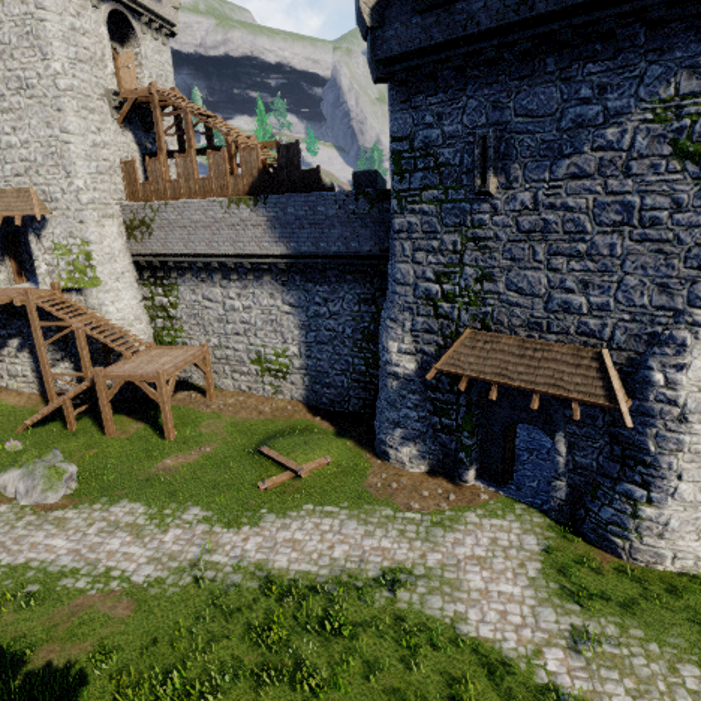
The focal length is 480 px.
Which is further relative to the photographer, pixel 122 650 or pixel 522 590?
pixel 522 590

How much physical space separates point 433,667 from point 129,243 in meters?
23.9

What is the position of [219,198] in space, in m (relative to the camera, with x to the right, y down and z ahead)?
(-6.09, -7.11, 22.29)

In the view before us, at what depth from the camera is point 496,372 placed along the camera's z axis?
1490 centimetres

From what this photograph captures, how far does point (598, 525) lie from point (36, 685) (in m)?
14.6

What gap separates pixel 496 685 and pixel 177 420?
57.7 ft

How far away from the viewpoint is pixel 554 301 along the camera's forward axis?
45.6ft

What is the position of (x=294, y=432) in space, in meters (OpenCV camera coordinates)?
(-2.52, 3.66, 21.76)

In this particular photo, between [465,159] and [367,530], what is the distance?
12016 mm

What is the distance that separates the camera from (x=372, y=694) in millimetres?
10329

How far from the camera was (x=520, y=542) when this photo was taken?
1445 centimetres

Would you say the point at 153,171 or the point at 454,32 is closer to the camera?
the point at 454,32

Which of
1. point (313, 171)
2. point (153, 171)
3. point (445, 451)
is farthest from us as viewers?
point (153, 171)

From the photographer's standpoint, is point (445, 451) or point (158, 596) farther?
point (445, 451)

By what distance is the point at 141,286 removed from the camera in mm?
26987

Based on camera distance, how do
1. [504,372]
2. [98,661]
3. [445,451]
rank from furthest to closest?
[445,451] > [504,372] > [98,661]

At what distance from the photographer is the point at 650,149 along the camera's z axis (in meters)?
11.4

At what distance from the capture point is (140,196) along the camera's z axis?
82.8 feet

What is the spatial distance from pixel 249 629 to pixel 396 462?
847 cm

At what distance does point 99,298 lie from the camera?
80.2 feet

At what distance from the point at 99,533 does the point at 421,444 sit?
11423 mm

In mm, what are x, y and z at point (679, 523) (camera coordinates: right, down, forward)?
(8749, 4583, 12696)

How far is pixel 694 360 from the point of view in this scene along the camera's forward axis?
11876 mm
